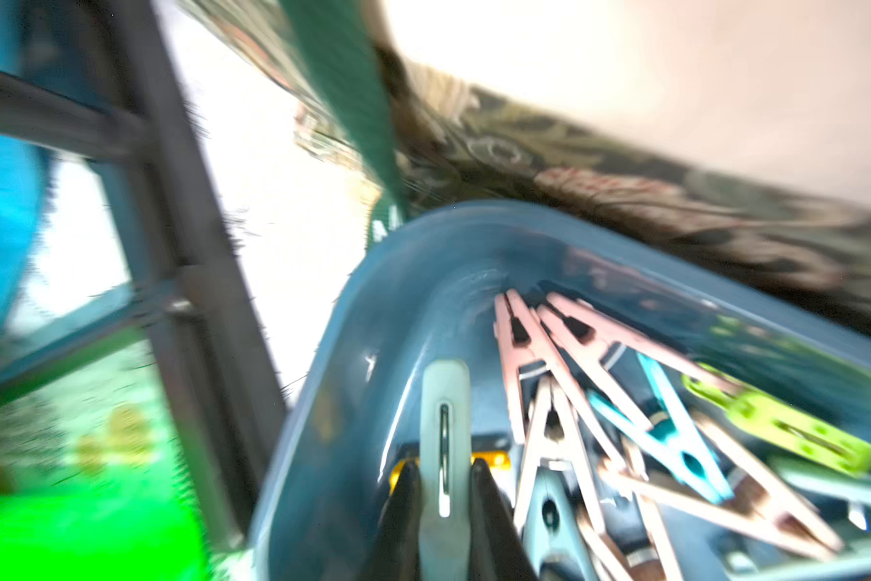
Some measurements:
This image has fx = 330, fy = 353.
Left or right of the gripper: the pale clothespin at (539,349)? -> right
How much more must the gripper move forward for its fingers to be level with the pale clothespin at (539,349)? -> Something like 0.045 m.
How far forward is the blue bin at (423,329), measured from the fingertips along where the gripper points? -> I'd say 0.065 m.
